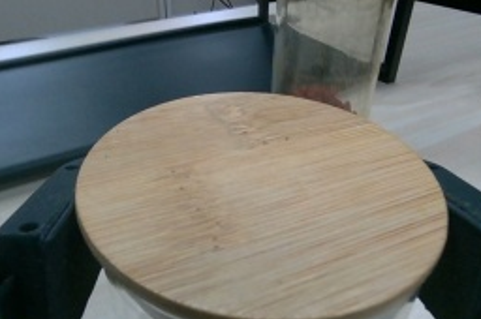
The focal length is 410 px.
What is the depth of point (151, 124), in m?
0.080
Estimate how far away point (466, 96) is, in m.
0.343
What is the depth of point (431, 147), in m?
0.279
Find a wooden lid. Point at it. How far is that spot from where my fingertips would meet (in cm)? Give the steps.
Where the fingertips would meet: pixel (248, 177), depth ≈ 11.4 cm
Wooden lid: pixel (262, 209), depth ≈ 6.0 cm
Ahead = object depth − fingertip depth = 6.0 − 11.4 = -5.4 cm
Right of the fingertips ≈ -0.2 cm
Down from the fingertips ≈ 0.1 cm
Straight-line distance = √(ahead² + right² + down²) = √((-5.4)² + (-0.2)² + 0.1²) = 5.4 cm
